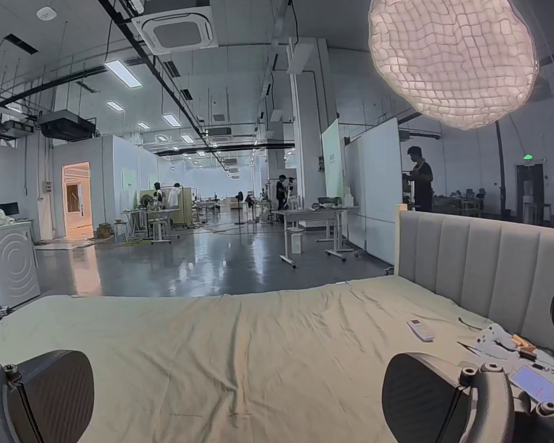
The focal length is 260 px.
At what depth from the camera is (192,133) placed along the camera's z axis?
7.16 metres

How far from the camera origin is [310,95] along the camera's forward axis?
608.9cm

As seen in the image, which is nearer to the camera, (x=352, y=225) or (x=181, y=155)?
(x=352, y=225)

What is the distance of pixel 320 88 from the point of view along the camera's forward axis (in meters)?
6.11

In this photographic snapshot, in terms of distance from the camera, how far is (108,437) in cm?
33.1

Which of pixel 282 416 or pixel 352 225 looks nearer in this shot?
pixel 282 416

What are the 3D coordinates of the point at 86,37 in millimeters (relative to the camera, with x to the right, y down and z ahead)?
(-3966, -4148, 3737)

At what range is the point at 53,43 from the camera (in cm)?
348.7

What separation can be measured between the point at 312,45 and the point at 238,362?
4967 millimetres

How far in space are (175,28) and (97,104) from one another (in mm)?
4931

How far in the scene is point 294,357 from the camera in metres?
0.70

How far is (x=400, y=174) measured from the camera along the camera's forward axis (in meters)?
2.79

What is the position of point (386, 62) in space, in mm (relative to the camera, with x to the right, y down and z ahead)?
(608, -834, 1165)

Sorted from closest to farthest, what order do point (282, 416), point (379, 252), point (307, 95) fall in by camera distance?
point (282, 416) < point (379, 252) < point (307, 95)

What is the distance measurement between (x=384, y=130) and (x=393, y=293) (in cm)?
256.6

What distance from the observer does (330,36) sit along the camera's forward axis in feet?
18.60

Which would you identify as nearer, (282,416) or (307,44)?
(282,416)

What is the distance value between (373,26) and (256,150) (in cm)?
651.1

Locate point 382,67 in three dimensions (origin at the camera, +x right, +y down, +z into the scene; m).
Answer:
(0.599, -0.827, 1.210)

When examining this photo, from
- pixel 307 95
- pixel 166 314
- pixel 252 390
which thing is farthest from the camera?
pixel 307 95

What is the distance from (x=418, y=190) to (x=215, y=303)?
4043mm

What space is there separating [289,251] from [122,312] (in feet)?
11.62

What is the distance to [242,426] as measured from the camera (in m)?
0.43
